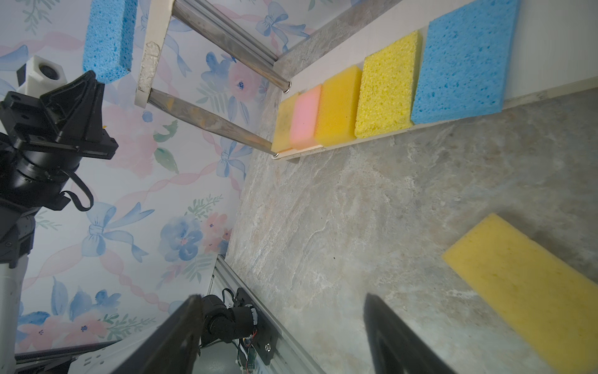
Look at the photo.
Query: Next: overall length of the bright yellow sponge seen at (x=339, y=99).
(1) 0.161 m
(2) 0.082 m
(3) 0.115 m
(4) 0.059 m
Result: 3
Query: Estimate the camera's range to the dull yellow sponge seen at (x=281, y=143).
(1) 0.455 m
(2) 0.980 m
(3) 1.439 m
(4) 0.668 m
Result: 1
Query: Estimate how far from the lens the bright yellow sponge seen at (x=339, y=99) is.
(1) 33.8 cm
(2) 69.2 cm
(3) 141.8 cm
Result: 1
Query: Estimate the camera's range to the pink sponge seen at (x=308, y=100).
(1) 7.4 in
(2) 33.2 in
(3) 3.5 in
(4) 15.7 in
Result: 4
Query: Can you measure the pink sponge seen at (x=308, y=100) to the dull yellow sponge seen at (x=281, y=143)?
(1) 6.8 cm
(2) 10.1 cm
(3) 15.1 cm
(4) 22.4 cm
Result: 2
